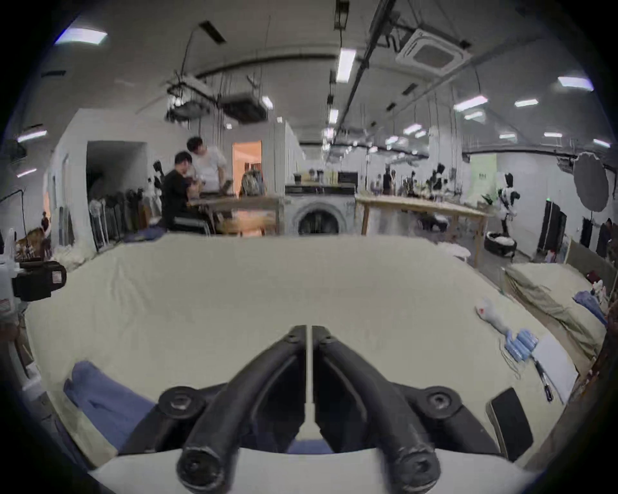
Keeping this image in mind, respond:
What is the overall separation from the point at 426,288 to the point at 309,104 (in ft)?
29.22

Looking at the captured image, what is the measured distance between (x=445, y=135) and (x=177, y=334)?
300.02 inches

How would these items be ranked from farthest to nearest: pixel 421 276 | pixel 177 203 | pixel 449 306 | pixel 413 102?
pixel 413 102 > pixel 177 203 > pixel 421 276 > pixel 449 306

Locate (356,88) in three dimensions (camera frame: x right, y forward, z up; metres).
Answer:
(1.322, 3.710, 4.414)

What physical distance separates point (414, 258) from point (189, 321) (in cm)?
86.2

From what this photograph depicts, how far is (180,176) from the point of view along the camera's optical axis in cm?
150.2

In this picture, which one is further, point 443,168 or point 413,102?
point 413,102

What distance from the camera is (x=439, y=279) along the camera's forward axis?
54.8 centimetres

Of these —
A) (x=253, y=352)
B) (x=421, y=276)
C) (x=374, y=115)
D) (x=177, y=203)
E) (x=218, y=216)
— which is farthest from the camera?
(x=374, y=115)

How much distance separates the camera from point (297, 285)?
1.793ft

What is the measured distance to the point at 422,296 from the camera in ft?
1.54

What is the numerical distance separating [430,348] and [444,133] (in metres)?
7.30

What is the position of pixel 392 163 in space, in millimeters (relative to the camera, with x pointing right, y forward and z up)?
(3817, 7249, 3814)

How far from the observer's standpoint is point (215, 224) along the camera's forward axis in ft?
6.17

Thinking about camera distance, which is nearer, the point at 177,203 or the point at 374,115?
the point at 177,203

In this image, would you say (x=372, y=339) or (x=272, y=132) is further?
(x=272, y=132)

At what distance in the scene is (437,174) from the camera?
3.27 m

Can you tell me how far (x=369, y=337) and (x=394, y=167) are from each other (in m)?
8.61

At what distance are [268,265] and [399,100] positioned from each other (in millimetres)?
9513

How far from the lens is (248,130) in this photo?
5450mm

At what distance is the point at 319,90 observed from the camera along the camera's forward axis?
19.588 ft

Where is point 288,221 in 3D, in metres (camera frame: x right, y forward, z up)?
(-0.170, 1.534, 0.214)

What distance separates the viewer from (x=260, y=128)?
543.2 centimetres
